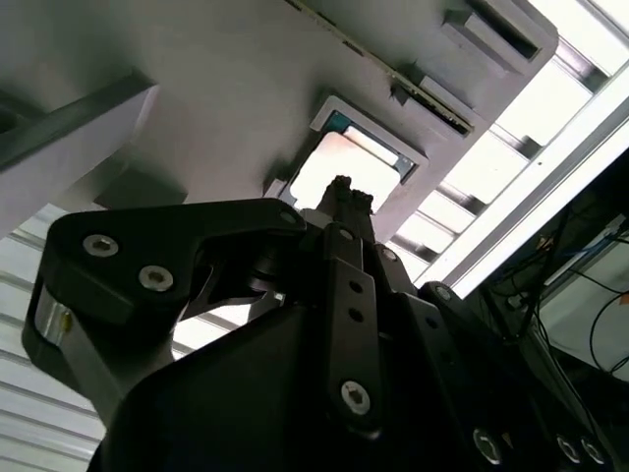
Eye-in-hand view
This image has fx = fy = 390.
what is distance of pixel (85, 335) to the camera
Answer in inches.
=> Pixel (85, 335) lies at roughly 2.7 in from the camera.
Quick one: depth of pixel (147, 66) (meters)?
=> Pixel (147, 66) is at a depth of 0.175 m.
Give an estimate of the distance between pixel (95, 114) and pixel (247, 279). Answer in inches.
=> Going straight from pixel (95, 114) to pixel (247, 279) covers 3.3 in.
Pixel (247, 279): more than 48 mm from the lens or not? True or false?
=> True.
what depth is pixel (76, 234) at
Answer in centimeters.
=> Pixel (76, 234) appears at a camera distance of 7.5 cm.
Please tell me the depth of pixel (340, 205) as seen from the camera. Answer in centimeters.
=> Pixel (340, 205) has a depth from the camera of 14.9 cm.
